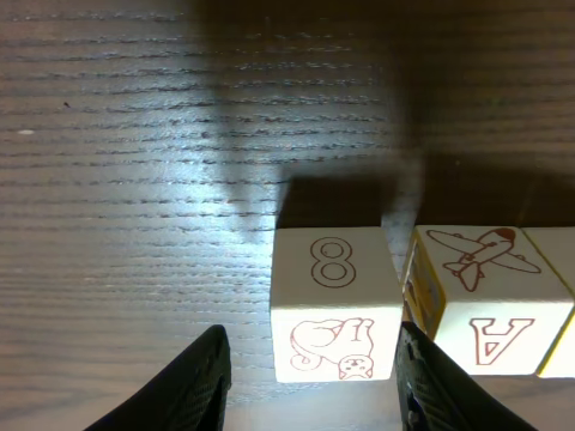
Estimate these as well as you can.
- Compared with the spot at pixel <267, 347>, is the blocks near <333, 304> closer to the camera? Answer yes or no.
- Yes.
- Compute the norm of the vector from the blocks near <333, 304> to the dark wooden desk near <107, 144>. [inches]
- Approx. 2.6 in.
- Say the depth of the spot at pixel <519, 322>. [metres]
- Approx. 0.087 m.
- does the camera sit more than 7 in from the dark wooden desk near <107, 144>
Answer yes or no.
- No.
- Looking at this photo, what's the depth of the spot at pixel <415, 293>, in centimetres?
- Approx. 10.7 cm.
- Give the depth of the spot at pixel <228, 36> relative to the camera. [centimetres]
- Approx. 8.2 cm.
